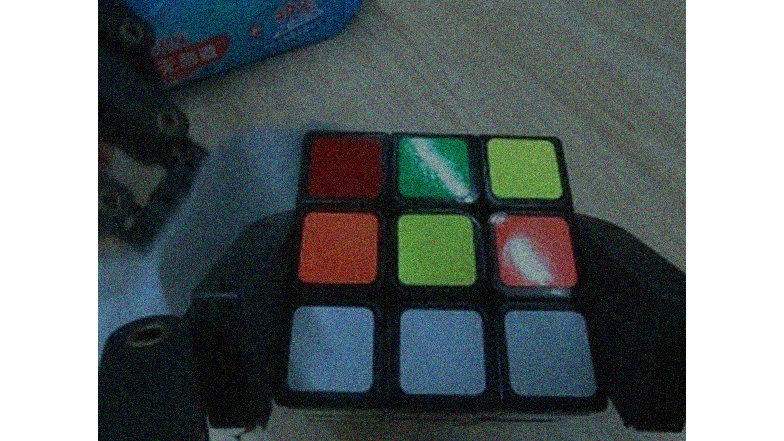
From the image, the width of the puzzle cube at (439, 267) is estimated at 4.9 cm.
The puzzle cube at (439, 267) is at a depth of 7.6 cm.
